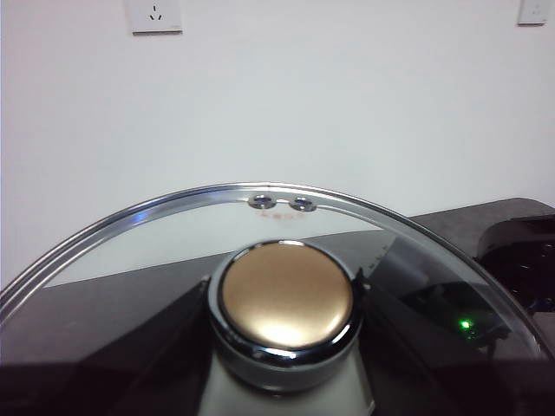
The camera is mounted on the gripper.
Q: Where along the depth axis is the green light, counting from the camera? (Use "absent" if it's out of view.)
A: Somewhere near 16.3 cm.
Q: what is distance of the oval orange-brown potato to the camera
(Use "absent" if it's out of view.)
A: absent
